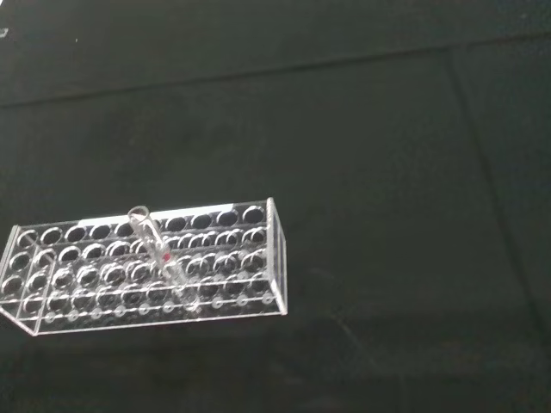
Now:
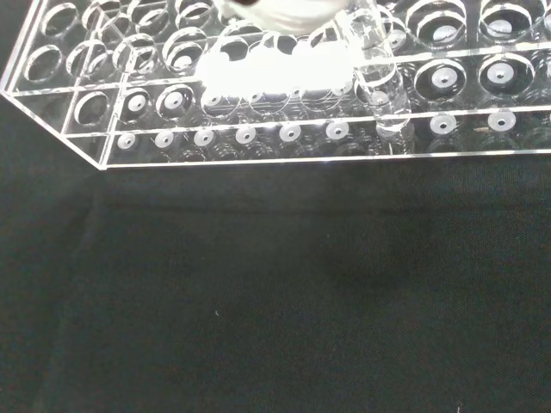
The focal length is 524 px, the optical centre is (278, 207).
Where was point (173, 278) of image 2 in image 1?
[78, 394]
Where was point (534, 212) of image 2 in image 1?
[252, 344]
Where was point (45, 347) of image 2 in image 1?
out of view
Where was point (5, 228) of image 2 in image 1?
out of view
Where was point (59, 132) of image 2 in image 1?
[15, 317]
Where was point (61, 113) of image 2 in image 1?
[17, 308]
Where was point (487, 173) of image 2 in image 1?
[235, 326]
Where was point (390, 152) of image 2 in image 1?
[192, 318]
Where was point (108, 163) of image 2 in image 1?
[39, 331]
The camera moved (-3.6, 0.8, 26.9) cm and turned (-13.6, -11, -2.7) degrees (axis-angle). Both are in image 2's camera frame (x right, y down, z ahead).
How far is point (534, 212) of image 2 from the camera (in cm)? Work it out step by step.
Same point in image 1: (252, 344)
Lens distortion: small
Without the rotation = (252, 344) rotated by (13.6, 11, 2.7) degrees = (349, 218)
Parallax in x = 349 − 534 = -185 px
Pixels from centre = 349 − 278 = 71 px
Depth = (focal length × move right − pixels from centre × move ahead) ÷ parallax = (524 × (-3.6) − 71 × 26.9) ÷ (-185) = (-1886.4 − 1909.9) ÷ (-185) = -3796.3 ÷ (-185) = 20.5 cm
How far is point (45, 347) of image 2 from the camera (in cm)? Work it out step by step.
Same point in image 1: out of view, so can't triangulate
Depth by eye ≈ 25.5 cm
